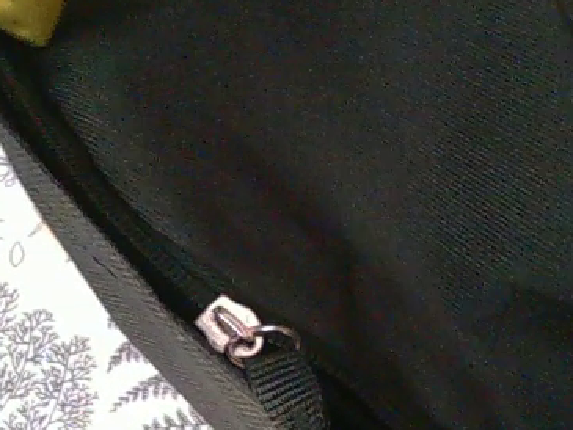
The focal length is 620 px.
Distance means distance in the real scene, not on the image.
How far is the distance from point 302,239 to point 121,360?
0.229 ft

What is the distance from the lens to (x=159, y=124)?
17.6cm

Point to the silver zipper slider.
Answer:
(231, 327)

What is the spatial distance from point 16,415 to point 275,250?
0.309 ft

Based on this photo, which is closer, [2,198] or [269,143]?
[269,143]

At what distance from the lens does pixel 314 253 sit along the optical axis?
0.181m

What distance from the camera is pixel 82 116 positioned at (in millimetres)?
168

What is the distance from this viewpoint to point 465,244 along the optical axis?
0.181m

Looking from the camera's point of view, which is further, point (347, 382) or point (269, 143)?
point (269, 143)

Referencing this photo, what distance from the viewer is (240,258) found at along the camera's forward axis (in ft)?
0.559

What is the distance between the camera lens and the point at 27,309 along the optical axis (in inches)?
7.91

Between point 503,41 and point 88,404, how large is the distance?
172mm

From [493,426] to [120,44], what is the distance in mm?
150

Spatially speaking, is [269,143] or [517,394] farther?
[269,143]

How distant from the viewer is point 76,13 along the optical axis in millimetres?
179

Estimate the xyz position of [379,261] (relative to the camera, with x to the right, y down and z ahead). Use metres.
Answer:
(0.028, 0.014, 0.182)

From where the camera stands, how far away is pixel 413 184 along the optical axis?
186 mm

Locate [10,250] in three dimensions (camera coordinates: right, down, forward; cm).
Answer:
(-9.4, 1.2, 21.1)

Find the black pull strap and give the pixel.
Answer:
[294,402]
